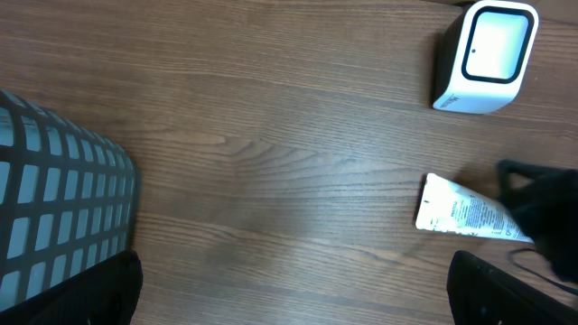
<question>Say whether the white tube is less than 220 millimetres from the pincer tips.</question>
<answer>no</answer>
